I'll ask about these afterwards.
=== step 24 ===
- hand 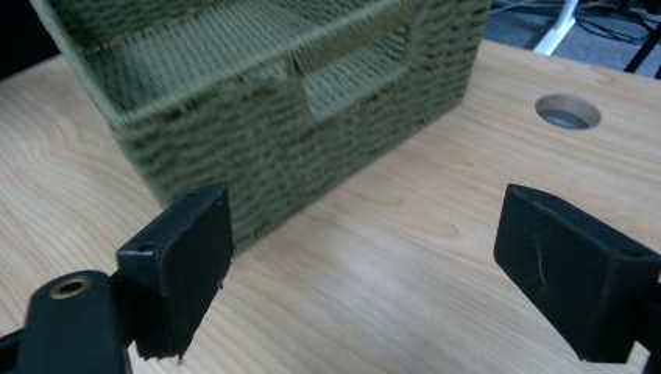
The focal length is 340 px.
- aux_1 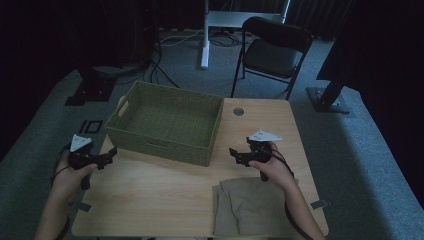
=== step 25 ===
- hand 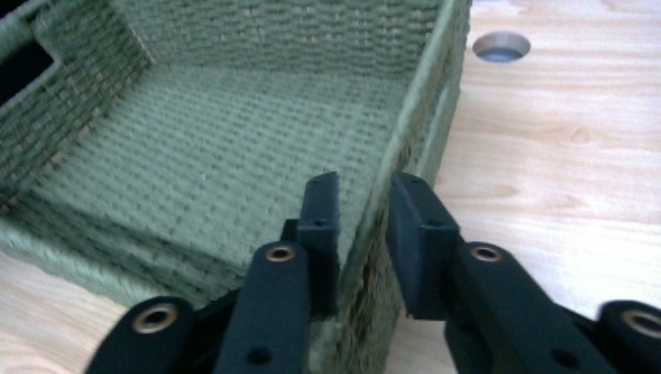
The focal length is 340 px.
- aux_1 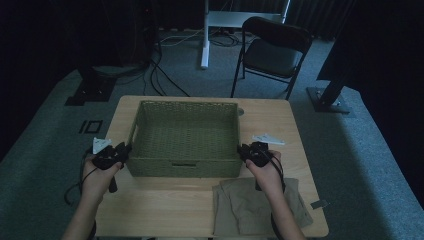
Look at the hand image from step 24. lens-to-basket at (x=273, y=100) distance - 17 cm
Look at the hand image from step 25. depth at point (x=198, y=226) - 26 cm
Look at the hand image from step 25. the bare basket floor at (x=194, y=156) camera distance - 31 cm
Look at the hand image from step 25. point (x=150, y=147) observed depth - 32 cm
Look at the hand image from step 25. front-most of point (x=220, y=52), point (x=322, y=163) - point (x=322, y=163)
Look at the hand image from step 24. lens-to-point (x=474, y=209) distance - 23 cm
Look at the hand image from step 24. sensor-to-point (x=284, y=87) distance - 17 cm
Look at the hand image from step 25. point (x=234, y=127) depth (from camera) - 32 cm
